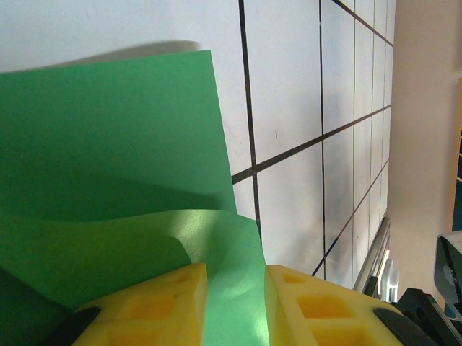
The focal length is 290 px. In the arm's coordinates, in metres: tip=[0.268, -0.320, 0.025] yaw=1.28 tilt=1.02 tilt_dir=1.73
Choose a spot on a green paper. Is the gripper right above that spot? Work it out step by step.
Green paper: at (106, 140)
Spot straight below the gripper: (214, 272)
Gap right in the image ≈ -0.035 m
Gap up in the image ≈ 0.044 m
Image right, in the arm's axes = (cos(yaw), sin(yaw)) = (cos(1.28), sin(1.28)) = (0.287, 0.958)
Image up, in the arm's axes = (-sin(yaw), cos(yaw)) = (-0.958, 0.287)
Move = gap right × image right + gap up × image up = -0.035 × (0.287, 0.958) + 0.044 × (-0.958, 0.287) = (-0.052, -0.021) m
New position = tip + move = (0.268, -0.320) + (-0.052, -0.021) = (0.216, -0.341) m
Distance to move = √((-0.052)² + (-0.021)²) = 0.056 m
Lined up (within 0.02 m)? 0.056 ≥ 0.02, so no
